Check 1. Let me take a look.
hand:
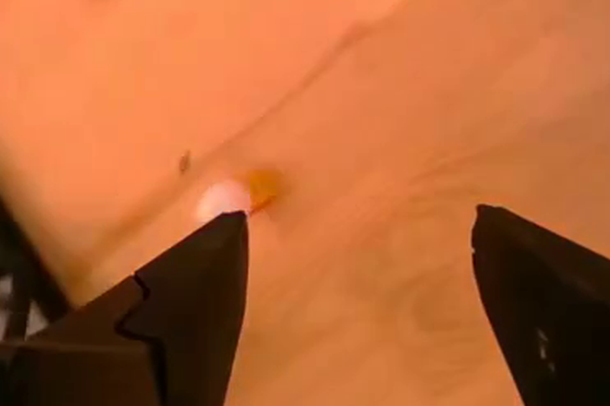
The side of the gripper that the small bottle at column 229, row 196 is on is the left.
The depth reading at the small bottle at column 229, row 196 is nine inches.
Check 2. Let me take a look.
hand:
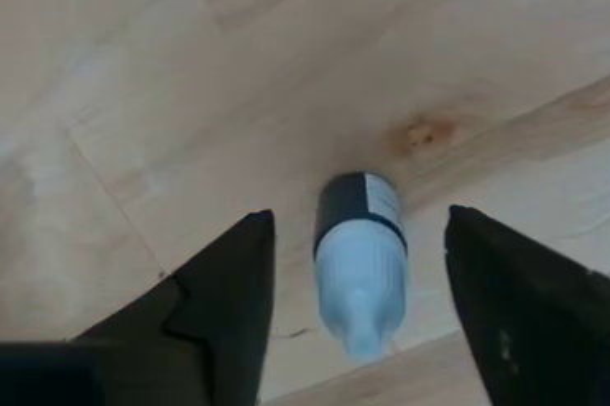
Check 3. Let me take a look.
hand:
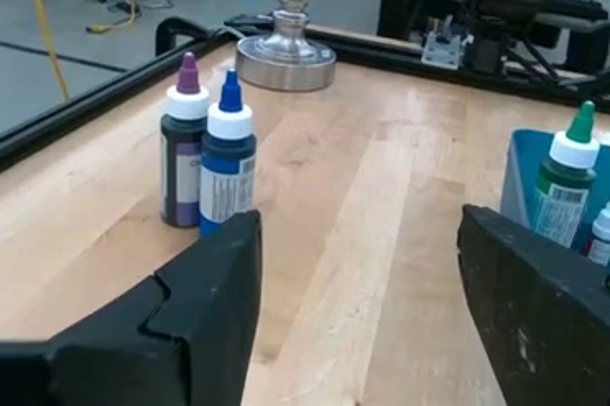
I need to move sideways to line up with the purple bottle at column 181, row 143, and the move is four inches left.
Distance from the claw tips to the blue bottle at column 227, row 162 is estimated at nine inches.
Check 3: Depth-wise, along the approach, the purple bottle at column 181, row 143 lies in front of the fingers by nine inches.
